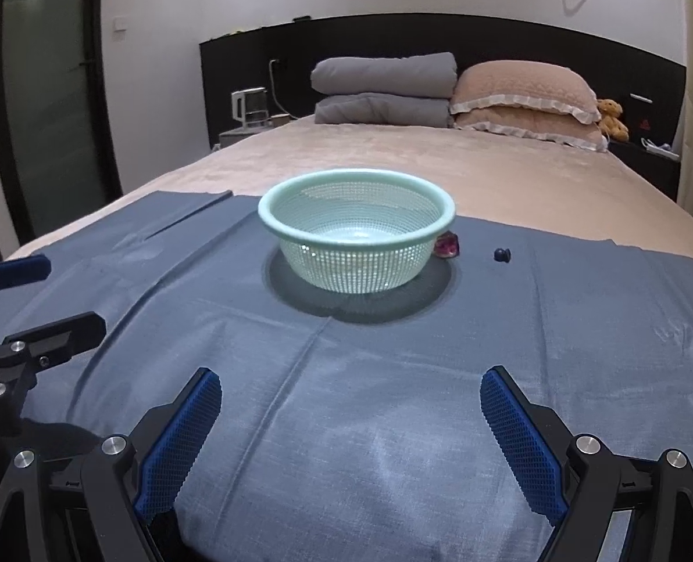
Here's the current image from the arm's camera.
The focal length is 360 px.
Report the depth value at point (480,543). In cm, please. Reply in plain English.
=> The z-distance from the camera to point (480,543) is 15.3 cm.
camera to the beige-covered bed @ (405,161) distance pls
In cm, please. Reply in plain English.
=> The beige-covered bed @ (405,161) lies at roughly 81.4 cm from the camera.
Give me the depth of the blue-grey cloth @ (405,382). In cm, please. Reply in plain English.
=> From the lens, the blue-grey cloth @ (405,382) is about 26.0 cm away.
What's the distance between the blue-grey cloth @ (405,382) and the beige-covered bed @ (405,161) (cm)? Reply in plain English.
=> The Euclidean distance from the blue-grey cloth @ (405,382) to the beige-covered bed @ (405,161) measures 66.9 cm.
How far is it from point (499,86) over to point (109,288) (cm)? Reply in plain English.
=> The direct distance between point (499,86) and point (109,288) works out to 149.4 cm.
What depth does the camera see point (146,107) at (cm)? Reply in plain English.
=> Point (146,107) has a depth from the camera of 169.5 cm.
